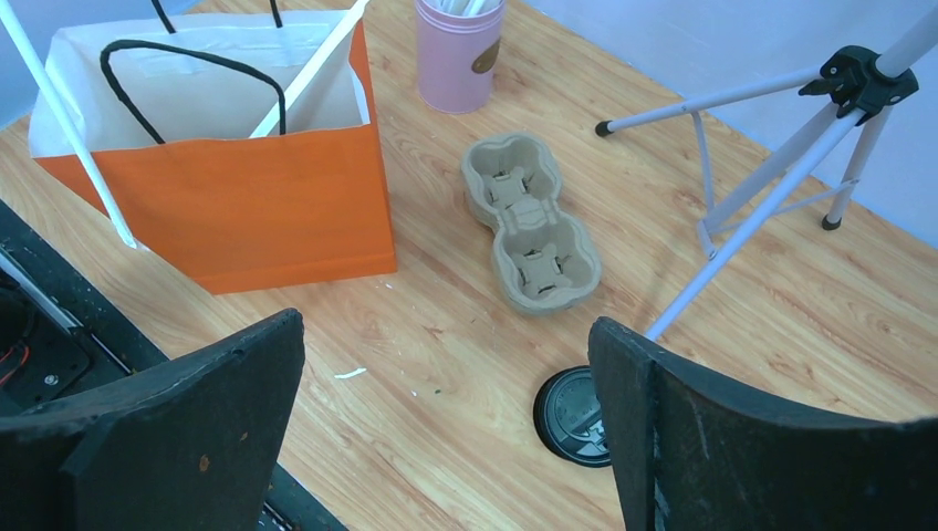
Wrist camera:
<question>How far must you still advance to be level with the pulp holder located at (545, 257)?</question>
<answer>roughly 10.7 inches</answer>
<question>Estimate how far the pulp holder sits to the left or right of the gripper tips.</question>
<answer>3.9 inches to the right</answer>
